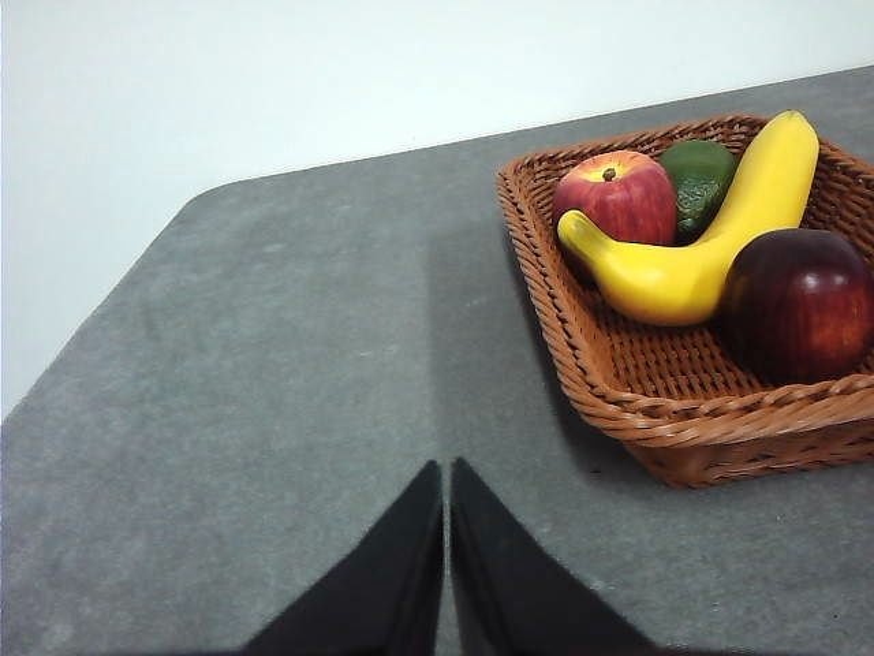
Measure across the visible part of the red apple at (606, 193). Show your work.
Physical size: about 6.5 cm
Opposite edges: (556, 188), (675, 201)
Size in the image = sqrt((675 - 556)^2 + (201 - 188)^2) = 120 px
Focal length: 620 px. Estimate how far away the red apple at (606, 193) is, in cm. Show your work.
Distance = focal length * physical size / size in the image = 620 * 6.5 / 120 = 33.6 cm
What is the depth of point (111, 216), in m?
0.71
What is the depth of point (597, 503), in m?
0.25
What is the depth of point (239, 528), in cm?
27.4
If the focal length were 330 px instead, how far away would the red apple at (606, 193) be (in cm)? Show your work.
Distance = focal length * physical size / size in the image = 330 * 6.5 / 120 = 17.9 cm
